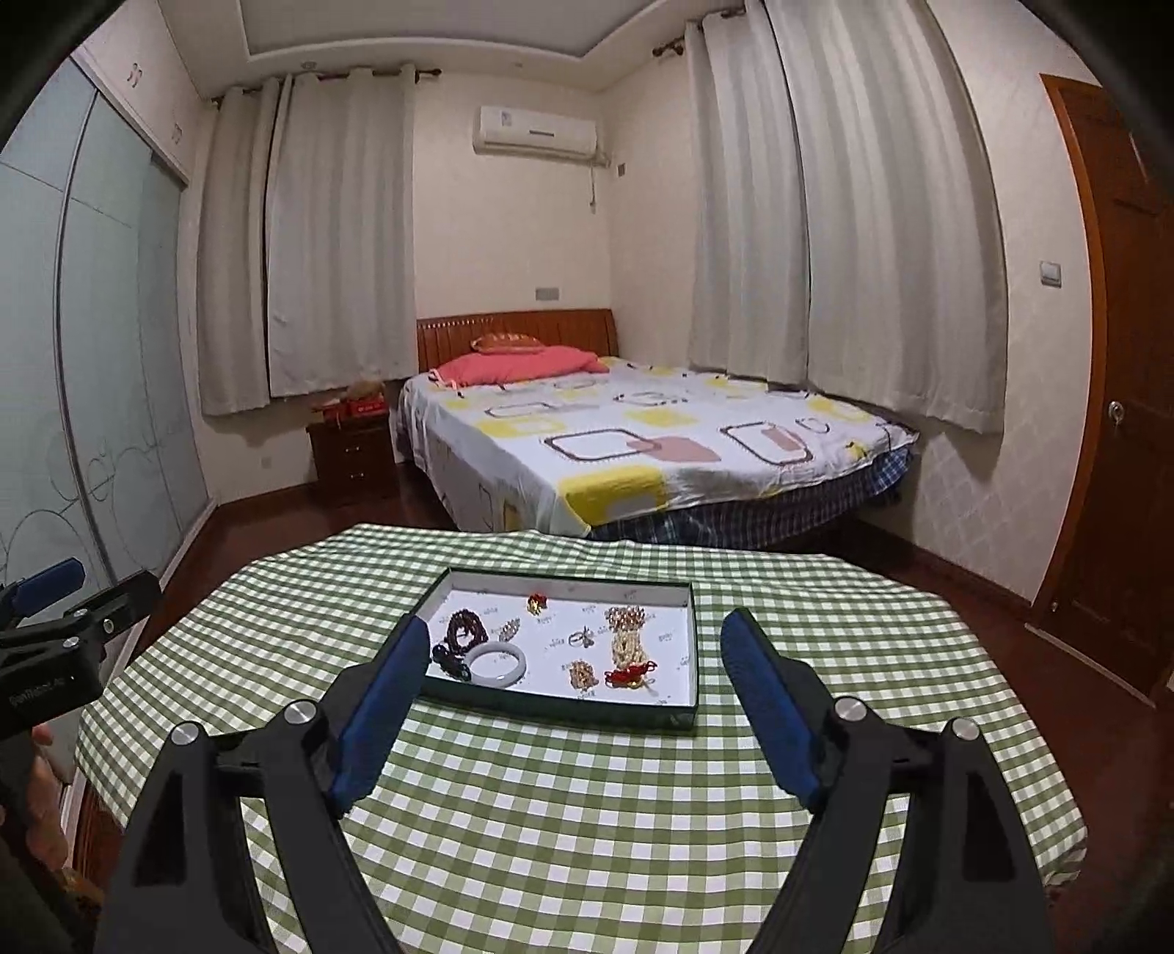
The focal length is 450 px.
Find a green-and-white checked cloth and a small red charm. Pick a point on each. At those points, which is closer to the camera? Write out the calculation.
Green-and-white checked cloth: pixel (495, 833), depth ≈ 28.1 cm
Small red charm: pixel (633, 674), depth ≈ 43.3 cm
Compare the depths: 28.1 < 43.3
Answer: green-and-white checked cloth
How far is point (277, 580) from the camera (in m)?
0.635
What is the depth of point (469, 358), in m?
2.405
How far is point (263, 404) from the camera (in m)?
2.076
